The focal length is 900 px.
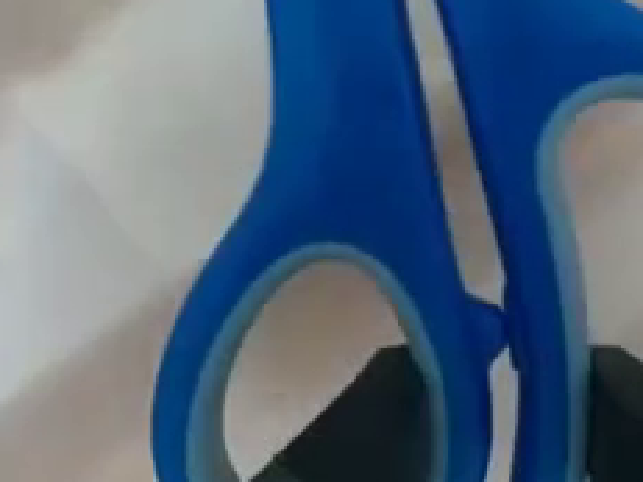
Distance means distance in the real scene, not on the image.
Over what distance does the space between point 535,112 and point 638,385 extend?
0.030 metres

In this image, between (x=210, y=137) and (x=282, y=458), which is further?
(x=210, y=137)

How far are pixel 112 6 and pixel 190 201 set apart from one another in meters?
0.030

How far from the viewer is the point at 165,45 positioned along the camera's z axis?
0.440 feet

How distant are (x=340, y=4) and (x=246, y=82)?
0.046m

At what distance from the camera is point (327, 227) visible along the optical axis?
9.7 centimetres

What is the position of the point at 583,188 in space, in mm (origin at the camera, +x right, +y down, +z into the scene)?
(41, -8, 138)

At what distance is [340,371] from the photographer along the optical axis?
0.145 m

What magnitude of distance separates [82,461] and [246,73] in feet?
0.219

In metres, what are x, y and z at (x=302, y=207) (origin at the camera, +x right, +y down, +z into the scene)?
(-0.002, -0.004, 0.097)

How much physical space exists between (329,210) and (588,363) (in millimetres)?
33

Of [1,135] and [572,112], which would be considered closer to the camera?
[572,112]

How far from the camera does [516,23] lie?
0.090m

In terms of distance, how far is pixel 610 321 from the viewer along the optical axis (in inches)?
5.64

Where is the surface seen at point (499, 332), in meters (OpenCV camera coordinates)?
(0.020, 0.010, 0.098)

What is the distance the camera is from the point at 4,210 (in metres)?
0.140

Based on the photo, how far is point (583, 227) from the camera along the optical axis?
0.140 meters

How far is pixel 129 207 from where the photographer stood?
13.9 cm

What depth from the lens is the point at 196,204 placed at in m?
0.139
